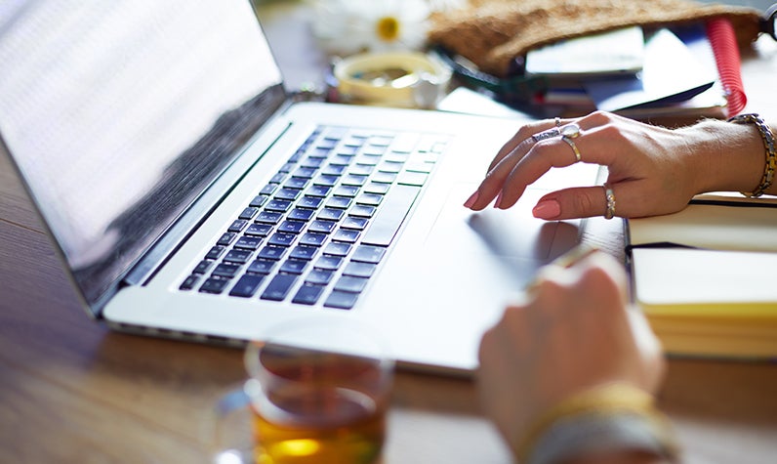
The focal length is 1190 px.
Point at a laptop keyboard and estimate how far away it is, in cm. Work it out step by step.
Location: (322, 220)
Opposite edges: (185, 290), (437, 134)
Span in the image = √((437 − 185)² + (290 − 134)²) = 296 px
Real span ≈ 16.9 cm
Distance from the camera = focal length × real span ÷ span in the image = 1190 × 16.9 ÷ 296 = 67.9 cm
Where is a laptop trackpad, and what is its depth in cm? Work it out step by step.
Location: (501, 229)
Opposite edges: (434, 223), (577, 236)
Span in the image = √((577 − 434)² + (236 − 223)²) = 144 px
Real span ≈ 8.0 cm
Distance from the camera = focal length × real span ÷ span in the image = 1190 × 8.0 ÷ 144 = 66.1 cm
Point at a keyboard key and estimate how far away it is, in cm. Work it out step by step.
Location: (390, 215)
Opposite edges: (371, 244), (410, 187)
Span in the image = √((410 − 371)² + (244 − 187)²) = 69 px
Real span ≈ 4.0 cm
Distance from the camera = focal length × real span ÷ span in the image = 1190 × 4.0 ÷ 69 = 69.0 cm
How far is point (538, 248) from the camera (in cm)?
64.4
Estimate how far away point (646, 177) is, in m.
0.661
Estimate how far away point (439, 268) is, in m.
0.627
